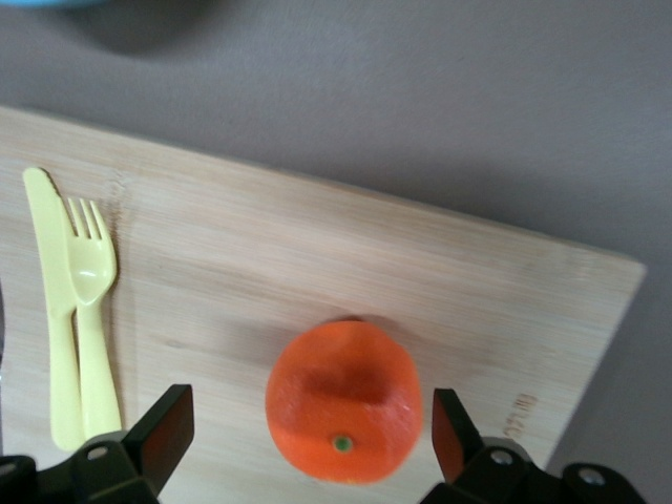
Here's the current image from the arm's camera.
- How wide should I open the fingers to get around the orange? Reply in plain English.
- roughly 0.070 m
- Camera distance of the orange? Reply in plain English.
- About 0.170 m from the camera.
